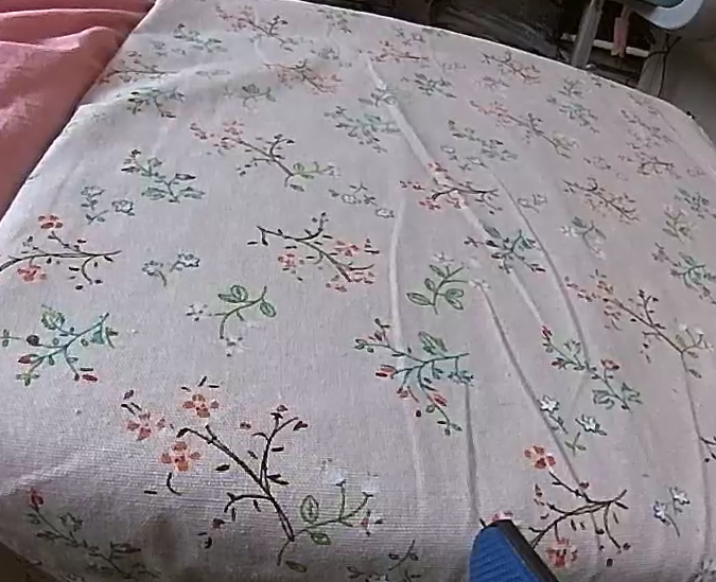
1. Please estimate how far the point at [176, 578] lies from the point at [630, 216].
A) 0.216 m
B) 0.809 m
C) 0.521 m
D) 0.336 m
D) 0.336 m
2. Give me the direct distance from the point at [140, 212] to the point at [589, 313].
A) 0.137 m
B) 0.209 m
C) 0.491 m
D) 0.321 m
B) 0.209 m
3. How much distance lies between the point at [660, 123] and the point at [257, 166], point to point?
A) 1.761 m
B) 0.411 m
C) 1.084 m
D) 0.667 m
B) 0.411 m
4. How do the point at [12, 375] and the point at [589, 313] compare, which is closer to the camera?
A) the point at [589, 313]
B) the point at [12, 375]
B) the point at [12, 375]
